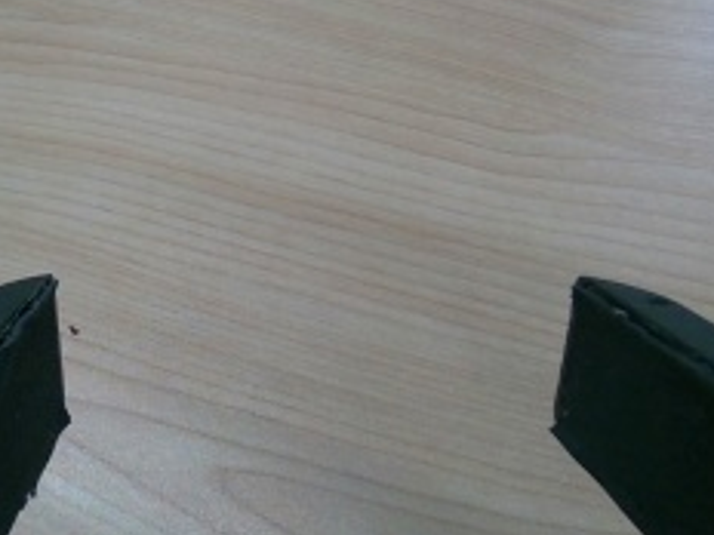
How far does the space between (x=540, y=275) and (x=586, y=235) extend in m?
0.019

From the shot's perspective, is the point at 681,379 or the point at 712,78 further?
the point at 712,78

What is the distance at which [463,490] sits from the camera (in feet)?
0.457

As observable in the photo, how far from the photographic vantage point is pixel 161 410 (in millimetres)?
141

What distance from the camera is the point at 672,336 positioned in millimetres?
80

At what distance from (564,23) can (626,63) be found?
2.6cm

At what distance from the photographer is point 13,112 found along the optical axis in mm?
194

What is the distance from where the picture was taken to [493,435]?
0.147 m

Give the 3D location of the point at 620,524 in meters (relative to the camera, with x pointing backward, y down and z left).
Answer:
(-0.139, 0.050, -0.050)

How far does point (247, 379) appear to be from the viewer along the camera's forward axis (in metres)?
0.148

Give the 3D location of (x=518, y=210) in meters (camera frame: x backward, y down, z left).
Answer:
(-0.187, -0.015, -0.042)

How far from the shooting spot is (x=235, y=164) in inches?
7.40

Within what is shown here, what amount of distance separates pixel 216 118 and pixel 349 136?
0.132 feet

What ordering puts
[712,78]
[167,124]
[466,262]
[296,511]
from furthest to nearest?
1. [712,78]
2. [167,124]
3. [466,262]
4. [296,511]

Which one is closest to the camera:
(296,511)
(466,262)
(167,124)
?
(296,511)

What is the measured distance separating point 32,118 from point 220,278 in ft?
0.282

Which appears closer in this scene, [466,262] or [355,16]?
[466,262]

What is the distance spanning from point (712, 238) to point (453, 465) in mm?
97

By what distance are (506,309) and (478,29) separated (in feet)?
0.377

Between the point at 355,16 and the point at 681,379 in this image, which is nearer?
the point at 681,379

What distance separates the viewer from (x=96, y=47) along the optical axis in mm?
216

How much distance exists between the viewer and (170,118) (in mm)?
198

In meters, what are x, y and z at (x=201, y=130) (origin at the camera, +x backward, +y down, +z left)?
(-0.196, -0.041, 0.047)
